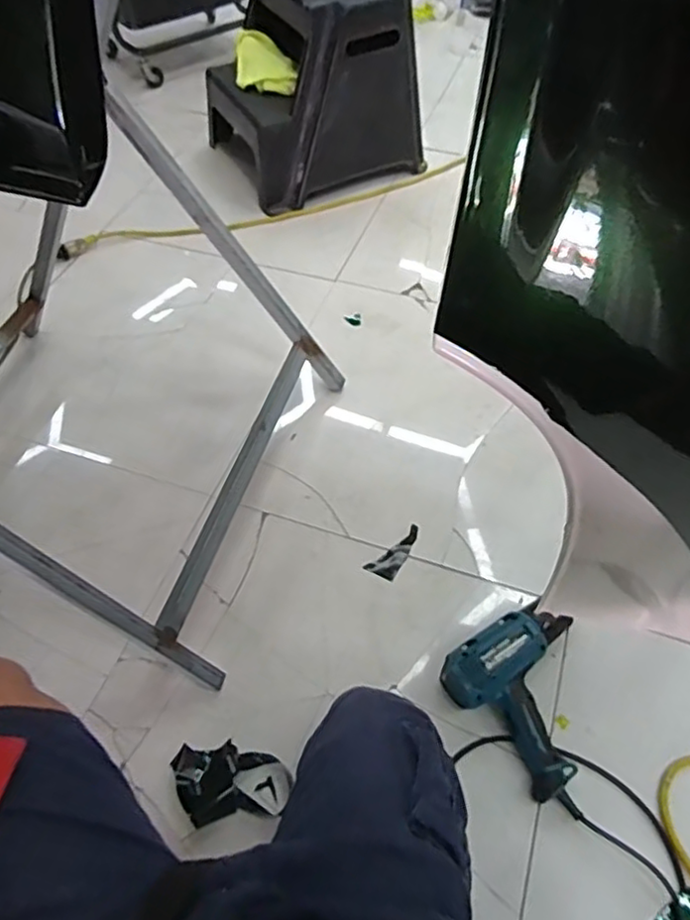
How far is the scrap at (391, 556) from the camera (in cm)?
101.2
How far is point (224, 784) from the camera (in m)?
0.78
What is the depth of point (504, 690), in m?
0.82
